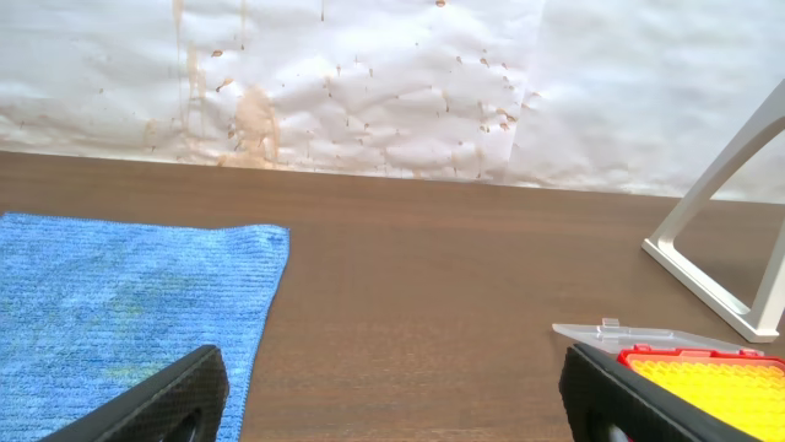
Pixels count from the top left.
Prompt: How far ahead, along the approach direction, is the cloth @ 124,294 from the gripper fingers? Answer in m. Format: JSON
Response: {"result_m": 0.191}

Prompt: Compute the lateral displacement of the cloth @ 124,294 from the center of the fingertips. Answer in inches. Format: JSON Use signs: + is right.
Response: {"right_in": -9.3}

